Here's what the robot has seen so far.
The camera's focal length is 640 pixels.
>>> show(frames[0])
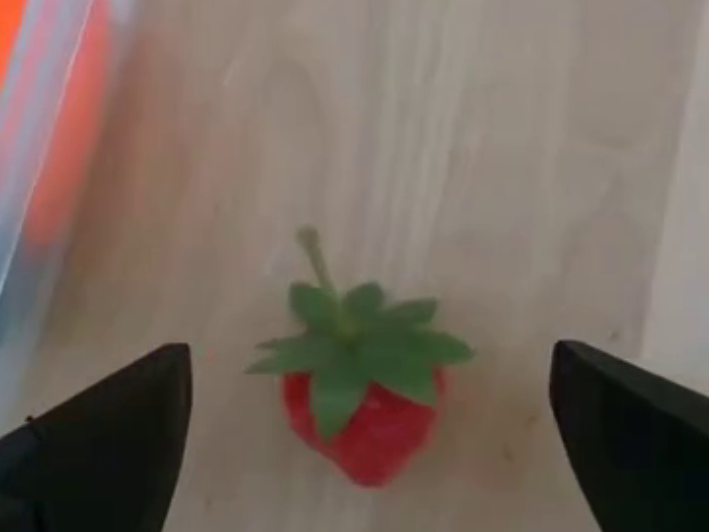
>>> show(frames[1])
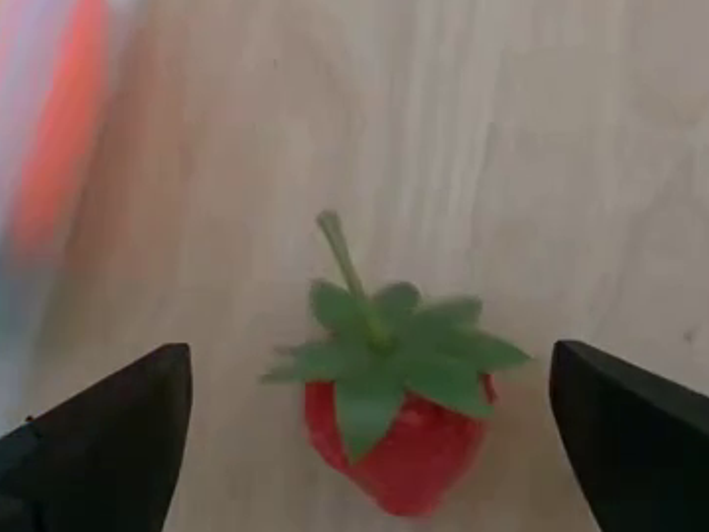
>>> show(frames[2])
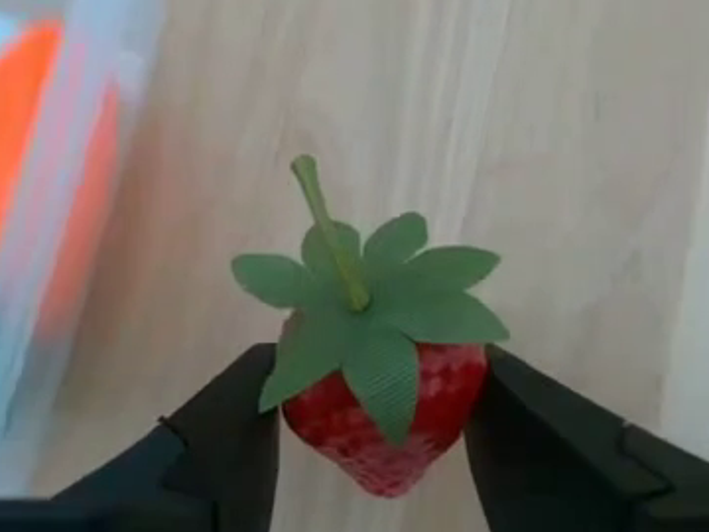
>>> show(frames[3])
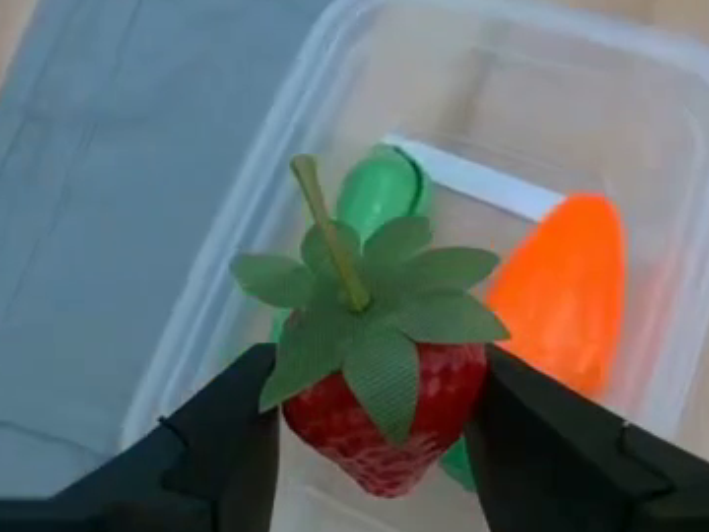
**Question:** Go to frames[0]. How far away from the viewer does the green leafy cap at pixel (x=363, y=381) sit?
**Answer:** 11.5 cm

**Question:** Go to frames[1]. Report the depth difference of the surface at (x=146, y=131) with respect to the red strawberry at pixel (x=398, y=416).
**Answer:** 4.5 cm

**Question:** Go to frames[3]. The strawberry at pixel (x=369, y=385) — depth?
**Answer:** 8.3 cm

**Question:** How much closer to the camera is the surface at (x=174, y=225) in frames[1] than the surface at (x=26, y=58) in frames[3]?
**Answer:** 11.1 cm

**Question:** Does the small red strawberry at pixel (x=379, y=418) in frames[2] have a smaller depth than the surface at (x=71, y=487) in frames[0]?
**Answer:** no

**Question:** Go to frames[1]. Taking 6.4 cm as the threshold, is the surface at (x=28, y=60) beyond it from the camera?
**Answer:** yes

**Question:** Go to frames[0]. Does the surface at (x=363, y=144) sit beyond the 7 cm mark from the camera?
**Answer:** yes

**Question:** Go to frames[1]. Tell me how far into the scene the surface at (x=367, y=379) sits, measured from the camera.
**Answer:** 9.9 cm

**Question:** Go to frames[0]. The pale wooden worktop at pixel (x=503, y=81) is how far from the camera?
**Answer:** 15.0 cm

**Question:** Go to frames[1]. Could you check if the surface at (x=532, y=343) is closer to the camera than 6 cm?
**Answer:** no

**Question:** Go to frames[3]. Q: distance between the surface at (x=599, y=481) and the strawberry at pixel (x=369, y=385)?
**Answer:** 3.0 cm

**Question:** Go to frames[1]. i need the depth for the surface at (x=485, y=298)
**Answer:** 12.9 cm

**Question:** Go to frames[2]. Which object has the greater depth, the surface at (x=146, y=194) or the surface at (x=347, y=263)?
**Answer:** the surface at (x=146, y=194)

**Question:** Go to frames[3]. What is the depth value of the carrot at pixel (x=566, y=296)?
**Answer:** 17.4 cm

